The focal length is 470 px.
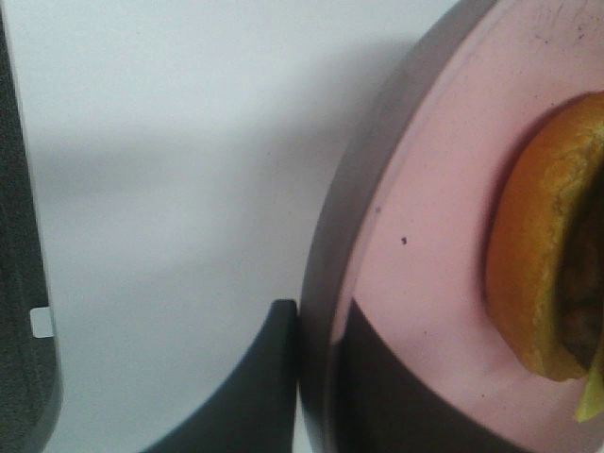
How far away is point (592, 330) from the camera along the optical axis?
5.40 inches

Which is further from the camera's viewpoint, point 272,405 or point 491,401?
point 491,401

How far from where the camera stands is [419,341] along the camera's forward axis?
139 mm

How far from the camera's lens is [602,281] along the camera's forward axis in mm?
134

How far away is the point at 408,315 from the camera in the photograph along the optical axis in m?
0.134

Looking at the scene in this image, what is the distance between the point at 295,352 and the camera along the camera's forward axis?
0.326ft

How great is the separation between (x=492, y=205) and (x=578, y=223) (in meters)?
0.023

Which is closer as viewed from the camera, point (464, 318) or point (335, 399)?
point (335, 399)

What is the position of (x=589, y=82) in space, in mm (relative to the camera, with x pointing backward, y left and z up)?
(-141, -85, 37)

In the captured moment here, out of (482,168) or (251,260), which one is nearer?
(482,168)

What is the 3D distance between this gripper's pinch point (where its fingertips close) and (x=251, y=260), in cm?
8.9

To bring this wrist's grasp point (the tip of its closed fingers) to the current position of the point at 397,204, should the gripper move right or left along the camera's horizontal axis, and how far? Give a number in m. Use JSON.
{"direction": "right", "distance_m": 0.024}

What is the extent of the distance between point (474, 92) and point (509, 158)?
0.032 metres

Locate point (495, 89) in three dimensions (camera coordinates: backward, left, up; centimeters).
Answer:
(-12.3, -5.0, 3.1)

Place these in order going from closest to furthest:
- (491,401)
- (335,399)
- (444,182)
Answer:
(335,399) → (444,182) → (491,401)

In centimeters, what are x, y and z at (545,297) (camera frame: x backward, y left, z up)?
(-13.6, -6.9, -2.6)

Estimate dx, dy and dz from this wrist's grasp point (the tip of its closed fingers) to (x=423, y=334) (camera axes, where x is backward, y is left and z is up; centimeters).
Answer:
(-1.9, -3.5, -0.6)

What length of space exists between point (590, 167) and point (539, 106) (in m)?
0.022

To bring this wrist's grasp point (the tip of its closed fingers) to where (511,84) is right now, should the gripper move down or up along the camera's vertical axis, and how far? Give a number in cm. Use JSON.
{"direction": "up", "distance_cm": 6.4}

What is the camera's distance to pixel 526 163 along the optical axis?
0.140m

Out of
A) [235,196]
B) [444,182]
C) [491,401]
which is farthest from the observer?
[235,196]

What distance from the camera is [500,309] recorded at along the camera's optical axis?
14.8cm

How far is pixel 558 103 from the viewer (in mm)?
140

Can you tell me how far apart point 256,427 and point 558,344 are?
4.44 inches

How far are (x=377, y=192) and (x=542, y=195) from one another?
7.6 cm

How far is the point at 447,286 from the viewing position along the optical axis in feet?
0.465
